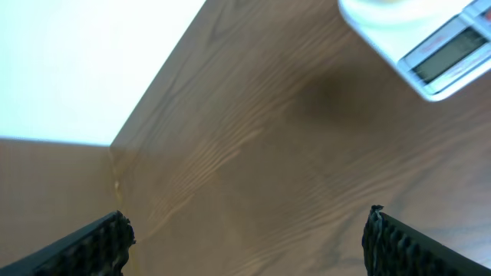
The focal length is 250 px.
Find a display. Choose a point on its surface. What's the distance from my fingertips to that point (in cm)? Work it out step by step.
Where the fingertips would meet: at (245, 226), depth: about 9.5 cm
Display: at (469, 41), depth: about 25.0 cm
Forward = object depth - fingertip depth = 25.0 - 9.5 = 15.5 cm
Right of the fingertips: about 22.6 cm
Down from the fingertips: about -13.3 cm
Total distance = sqrt(forward^2 + right^2 + down^2) = sqrt(15.5^2 + 22.6^2 + (-13.3)^2) = 30.5 cm
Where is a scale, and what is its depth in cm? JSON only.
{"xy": [430, 41], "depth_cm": 26.8}
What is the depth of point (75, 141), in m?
0.737
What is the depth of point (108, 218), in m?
0.083
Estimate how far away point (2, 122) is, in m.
0.594
